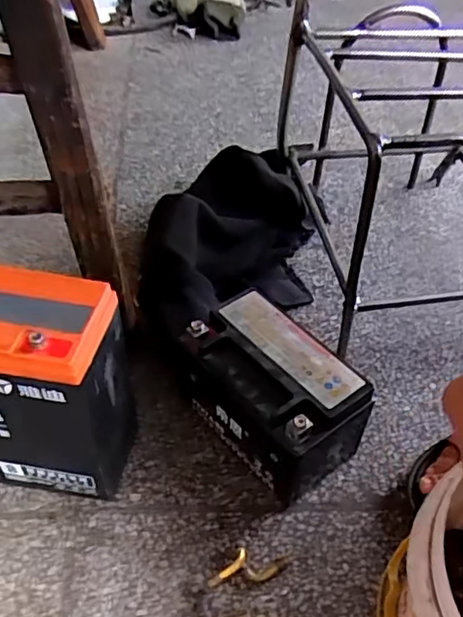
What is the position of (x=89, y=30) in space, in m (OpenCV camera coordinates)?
(-0.225, -0.440, 1.063)

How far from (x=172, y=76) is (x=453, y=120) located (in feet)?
1.52

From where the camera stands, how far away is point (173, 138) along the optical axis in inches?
34.87

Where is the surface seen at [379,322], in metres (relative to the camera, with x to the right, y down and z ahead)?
(0.160, 0.020, 0.622)

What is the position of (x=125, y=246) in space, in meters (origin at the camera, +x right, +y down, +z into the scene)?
(-0.118, -0.064, 0.704)

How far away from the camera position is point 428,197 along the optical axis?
31.61 inches

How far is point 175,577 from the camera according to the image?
0.42 metres

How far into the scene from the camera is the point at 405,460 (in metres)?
0.50

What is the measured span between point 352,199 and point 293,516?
471 millimetres

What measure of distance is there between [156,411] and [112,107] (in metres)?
0.56

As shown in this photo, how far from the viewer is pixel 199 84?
989mm

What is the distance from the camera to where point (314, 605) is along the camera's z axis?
40.5 cm

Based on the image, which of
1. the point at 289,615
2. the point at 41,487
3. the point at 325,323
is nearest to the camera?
the point at 289,615

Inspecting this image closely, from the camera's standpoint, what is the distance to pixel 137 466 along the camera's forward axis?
0.49m

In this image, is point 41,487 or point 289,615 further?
point 41,487

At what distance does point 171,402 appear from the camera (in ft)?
1.77

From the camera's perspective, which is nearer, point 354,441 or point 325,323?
point 354,441

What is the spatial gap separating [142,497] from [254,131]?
61.3cm

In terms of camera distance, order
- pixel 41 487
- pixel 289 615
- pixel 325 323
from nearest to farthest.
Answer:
pixel 289 615 < pixel 41 487 < pixel 325 323

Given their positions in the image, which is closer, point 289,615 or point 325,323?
point 289,615

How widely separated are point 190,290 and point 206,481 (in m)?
0.18

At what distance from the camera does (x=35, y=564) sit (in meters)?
0.43

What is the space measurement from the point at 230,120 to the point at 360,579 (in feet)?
2.30
